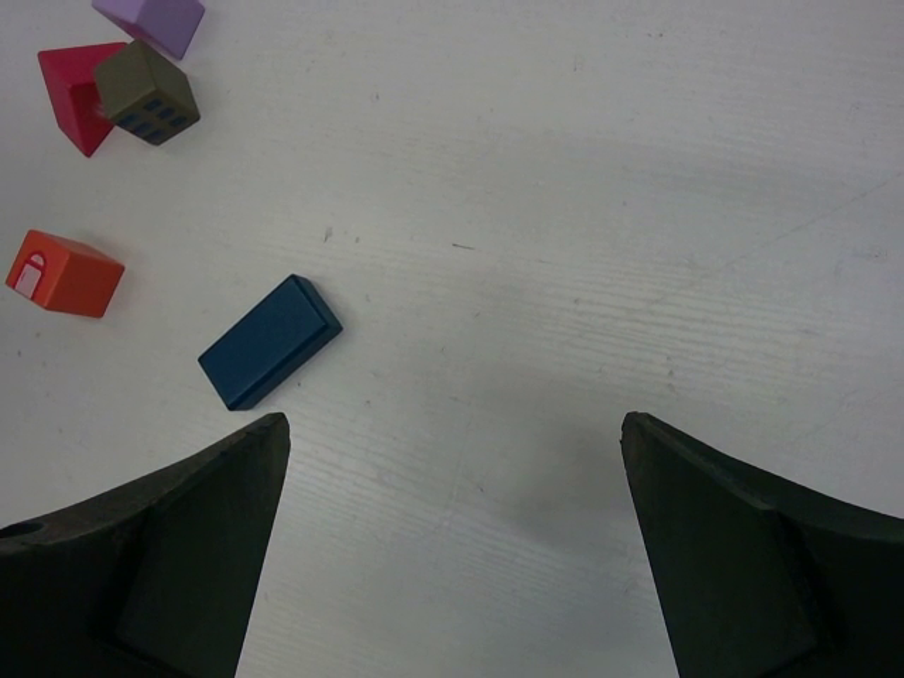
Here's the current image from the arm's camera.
If the robot picked up the orange-red cube at (x=58, y=271), which horizontal direction would it need to carry it to reach the blue block at (x=293, y=324)? right
Does the purple block at (x=177, y=27) have to shift right or left so it's in the horizontal middle of the photo? right
With the purple block at (x=177, y=27) as the fixed target, is the orange-red cube at (x=58, y=271) moved down or up in the image? up
